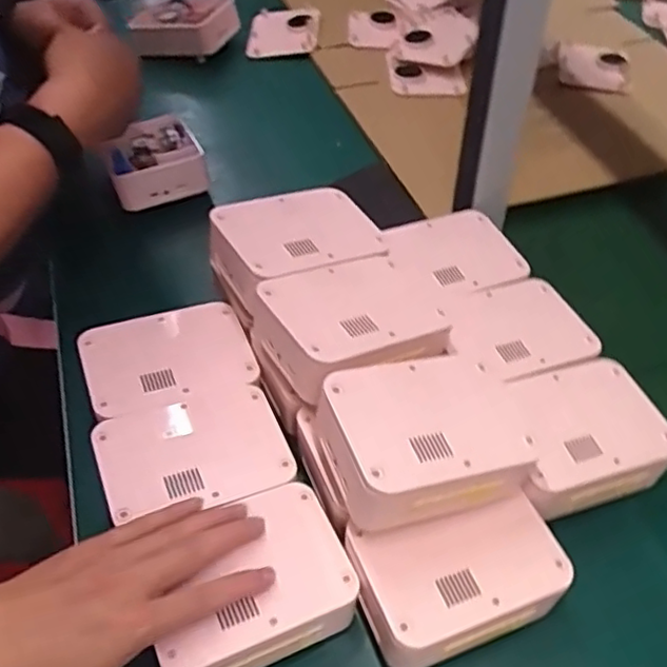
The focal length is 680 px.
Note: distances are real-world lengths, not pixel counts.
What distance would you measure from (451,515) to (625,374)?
20.1 cm

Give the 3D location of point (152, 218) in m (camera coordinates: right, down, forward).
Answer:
(-0.193, -0.121, 0.761)

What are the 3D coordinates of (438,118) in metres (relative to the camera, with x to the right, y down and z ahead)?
(0.137, -0.274, 0.889)

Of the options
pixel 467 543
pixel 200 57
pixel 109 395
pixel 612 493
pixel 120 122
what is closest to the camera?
pixel 467 543

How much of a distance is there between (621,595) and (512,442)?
143 mm

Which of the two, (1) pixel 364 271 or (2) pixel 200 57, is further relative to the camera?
(2) pixel 200 57

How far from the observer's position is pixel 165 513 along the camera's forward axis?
43.1 centimetres

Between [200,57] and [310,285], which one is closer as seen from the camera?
[310,285]

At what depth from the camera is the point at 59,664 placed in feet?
1.123

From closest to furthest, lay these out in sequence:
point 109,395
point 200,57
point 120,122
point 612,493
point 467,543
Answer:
point 467,543 → point 612,493 → point 109,395 → point 120,122 → point 200,57

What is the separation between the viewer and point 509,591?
0.401 metres

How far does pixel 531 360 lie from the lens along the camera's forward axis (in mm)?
519

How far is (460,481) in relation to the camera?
0.403m

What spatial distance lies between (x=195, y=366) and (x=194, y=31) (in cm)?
59.2

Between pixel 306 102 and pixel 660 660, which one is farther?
pixel 306 102

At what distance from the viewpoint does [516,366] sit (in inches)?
20.37

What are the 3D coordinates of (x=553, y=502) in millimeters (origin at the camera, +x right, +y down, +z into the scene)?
(151, 116, 447)

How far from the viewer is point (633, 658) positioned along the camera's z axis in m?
0.421

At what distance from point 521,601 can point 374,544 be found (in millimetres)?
98

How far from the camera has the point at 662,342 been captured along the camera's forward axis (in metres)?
0.633

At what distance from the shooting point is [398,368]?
1.496ft

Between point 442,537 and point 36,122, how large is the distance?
0.427m

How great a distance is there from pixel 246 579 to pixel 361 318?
0.195 metres
